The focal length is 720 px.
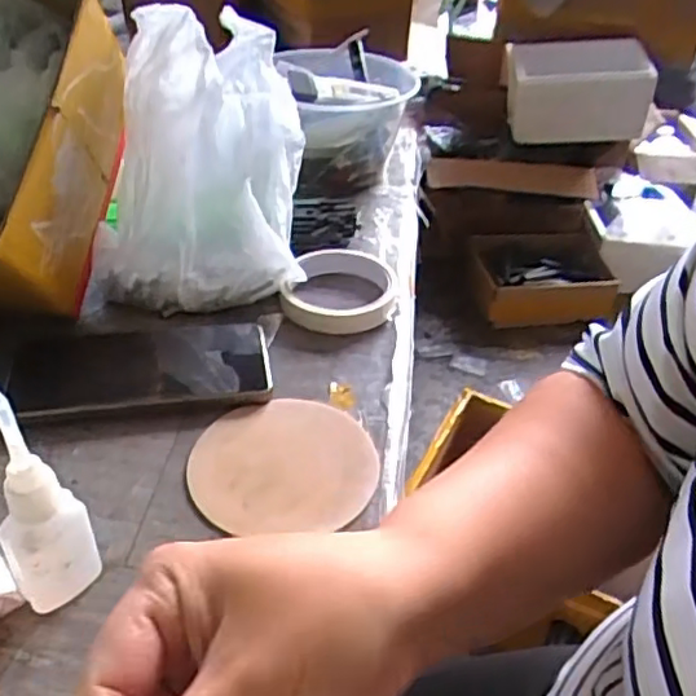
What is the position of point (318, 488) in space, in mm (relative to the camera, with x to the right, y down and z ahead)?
(-16, 79, 406)

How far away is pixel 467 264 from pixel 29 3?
57.15 inches

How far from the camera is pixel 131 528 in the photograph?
38.1 cm

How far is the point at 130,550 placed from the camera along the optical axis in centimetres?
37.2

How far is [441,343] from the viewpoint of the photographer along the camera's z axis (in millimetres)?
1646

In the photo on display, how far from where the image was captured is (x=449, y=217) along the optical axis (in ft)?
5.719

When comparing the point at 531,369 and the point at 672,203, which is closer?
the point at 531,369

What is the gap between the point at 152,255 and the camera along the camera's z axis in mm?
523

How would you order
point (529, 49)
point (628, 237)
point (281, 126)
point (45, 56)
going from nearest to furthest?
point (45, 56) < point (281, 126) < point (529, 49) < point (628, 237)

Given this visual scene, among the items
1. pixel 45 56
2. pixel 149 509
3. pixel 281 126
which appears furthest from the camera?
pixel 281 126

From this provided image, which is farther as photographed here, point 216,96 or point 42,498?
point 216,96

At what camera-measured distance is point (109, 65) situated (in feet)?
1.600

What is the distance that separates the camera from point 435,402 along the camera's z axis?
61.57 inches

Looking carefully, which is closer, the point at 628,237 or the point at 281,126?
the point at 281,126

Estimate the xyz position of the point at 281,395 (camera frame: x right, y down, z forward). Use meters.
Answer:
(-0.043, 0.030, 0.464)

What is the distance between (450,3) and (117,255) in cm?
186.4

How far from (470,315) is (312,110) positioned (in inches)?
45.56

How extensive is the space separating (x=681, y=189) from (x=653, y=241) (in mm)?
283

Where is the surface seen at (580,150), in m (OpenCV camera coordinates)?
(0.533, -0.453, 1.655)

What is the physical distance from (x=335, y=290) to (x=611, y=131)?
1314 millimetres

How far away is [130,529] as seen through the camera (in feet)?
1.250

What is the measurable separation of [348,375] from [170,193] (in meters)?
0.184

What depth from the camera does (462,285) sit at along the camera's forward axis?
183.2 centimetres
